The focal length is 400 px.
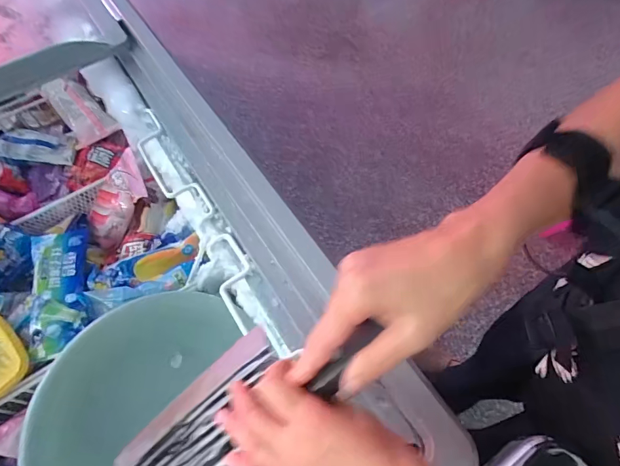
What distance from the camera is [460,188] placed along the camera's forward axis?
172.6 centimetres

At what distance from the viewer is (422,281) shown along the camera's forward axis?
0.236m

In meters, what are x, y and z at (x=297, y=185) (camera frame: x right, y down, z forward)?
(-0.050, -0.187, 1.565)

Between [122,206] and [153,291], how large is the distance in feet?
0.539

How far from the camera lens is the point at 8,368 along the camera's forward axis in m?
0.491

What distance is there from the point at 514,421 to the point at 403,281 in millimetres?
334

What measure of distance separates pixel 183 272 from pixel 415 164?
4.120 ft

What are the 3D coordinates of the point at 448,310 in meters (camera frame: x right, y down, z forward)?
(0.082, 0.046, 0.235)

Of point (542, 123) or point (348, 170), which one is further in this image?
point (542, 123)

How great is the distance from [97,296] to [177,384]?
167mm

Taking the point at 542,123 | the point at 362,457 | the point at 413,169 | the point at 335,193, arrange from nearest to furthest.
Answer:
1. the point at 362,457
2. the point at 335,193
3. the point at 413,169
4. the point at 542,123

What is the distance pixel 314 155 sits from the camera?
160.5cm

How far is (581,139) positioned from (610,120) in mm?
26

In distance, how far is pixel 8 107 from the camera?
0.768 m

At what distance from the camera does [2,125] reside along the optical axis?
771 millimetres

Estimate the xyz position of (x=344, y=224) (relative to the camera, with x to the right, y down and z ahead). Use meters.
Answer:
(0.127, -0.033, 1.466)

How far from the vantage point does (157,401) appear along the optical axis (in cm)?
55.3

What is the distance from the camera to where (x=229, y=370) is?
33.9 centimetres

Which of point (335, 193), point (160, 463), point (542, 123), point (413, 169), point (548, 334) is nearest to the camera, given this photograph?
point (160, 463)

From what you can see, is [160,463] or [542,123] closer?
[160,463]

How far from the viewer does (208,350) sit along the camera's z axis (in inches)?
23.18

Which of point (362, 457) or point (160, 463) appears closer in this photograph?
point (362, 457)

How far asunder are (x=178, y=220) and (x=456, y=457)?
49.3 cm
